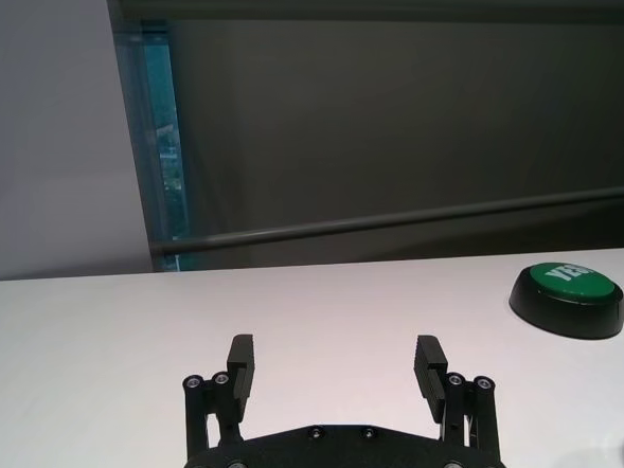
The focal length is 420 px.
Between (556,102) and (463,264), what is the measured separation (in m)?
0.430

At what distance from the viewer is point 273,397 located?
0.921ft

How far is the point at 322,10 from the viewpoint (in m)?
0.551

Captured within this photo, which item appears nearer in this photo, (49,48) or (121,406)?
(121,406)

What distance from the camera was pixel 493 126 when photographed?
689 millimetres

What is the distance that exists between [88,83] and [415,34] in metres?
0.442

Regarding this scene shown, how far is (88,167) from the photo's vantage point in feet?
1.519

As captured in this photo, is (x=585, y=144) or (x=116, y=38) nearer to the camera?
(x=116, y=38)

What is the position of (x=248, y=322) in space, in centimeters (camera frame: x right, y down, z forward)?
(-5.7, 7.9, 37.2)

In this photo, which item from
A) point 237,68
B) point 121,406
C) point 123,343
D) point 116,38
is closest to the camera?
point 121,406

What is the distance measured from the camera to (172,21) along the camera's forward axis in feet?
1.640

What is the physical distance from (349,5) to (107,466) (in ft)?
1.877

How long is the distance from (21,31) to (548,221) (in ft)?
2.827

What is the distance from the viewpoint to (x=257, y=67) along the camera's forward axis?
56.3 centimetres

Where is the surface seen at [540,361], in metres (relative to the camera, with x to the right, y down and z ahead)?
(0.171, 0.095, 0.306)

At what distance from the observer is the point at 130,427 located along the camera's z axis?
259 mm

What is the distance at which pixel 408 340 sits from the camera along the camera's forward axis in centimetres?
33.7

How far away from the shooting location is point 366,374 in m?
0.301

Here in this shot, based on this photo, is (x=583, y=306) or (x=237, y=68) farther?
(x=237, y=68)

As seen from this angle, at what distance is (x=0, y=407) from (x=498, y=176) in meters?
0.735

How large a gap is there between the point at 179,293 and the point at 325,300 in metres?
0.151

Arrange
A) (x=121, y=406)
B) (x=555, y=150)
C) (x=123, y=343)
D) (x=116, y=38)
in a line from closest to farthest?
(x=121, y=406) < (x=123, y=343) < (x=116, y=38) < (x=555, y=150)

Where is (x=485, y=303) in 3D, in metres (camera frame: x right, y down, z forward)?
(0.164, 0.066, 0.390)
